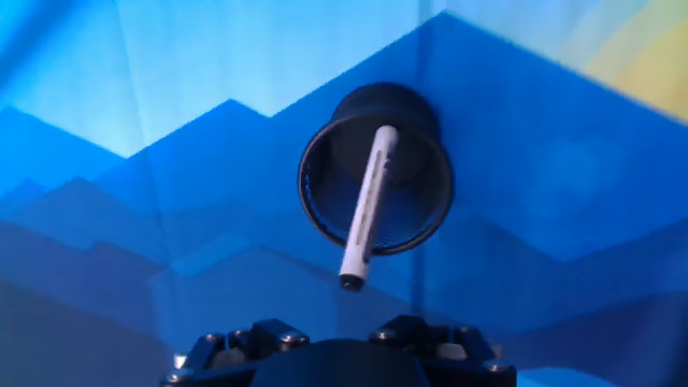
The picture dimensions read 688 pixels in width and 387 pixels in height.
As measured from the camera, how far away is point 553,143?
37.1cm

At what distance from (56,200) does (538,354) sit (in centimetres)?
42.4

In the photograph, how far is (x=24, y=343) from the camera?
42.1cm

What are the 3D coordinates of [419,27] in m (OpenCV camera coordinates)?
(0.051, -0.114, 0.344)

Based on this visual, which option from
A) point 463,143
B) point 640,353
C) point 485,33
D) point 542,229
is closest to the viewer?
point 485,33

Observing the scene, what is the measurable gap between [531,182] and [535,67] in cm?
8.8

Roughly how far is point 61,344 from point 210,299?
138 millimetres

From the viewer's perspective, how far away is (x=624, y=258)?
40.5cm

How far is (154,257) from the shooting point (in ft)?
1.311

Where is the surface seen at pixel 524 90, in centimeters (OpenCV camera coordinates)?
(13.0, -7.2, 35.8)

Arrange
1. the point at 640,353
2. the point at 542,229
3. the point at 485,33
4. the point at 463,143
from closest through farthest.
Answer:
the point at 485,33
the point at 463,143
the point at 542,229
the point at 640,353

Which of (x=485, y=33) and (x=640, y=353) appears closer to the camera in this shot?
(x=485, y=33)

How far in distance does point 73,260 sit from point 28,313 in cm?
6.8

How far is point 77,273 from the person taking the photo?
40.2cm

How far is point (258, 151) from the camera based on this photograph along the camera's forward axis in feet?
1.221

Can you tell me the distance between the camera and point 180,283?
0.407m

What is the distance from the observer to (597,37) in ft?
1.135

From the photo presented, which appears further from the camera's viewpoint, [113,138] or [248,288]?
[248,288]

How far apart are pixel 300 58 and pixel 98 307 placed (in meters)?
0.270

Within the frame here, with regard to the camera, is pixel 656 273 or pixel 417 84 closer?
pixel 417 84

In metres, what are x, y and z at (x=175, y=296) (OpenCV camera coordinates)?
(-0.145, 0.090, 0.411)

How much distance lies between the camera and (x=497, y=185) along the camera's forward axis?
0.383m

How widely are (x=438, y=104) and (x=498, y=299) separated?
0.179 meters
